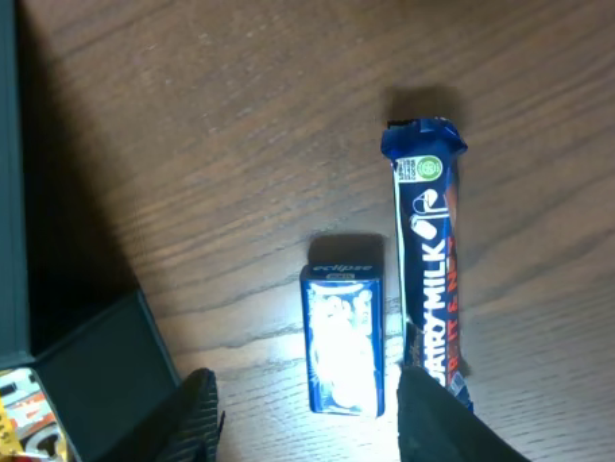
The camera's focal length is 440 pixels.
[INFO] the smaller blue pack seen at (340, 288) longest dimension: 77 millimetres
[INFO] the smaller blue pack seen at (340, 288)_width: 37 millimetres
[INFO] sensor-to-smaller blue pack seen at (340, 288) distance: 203 millimetres
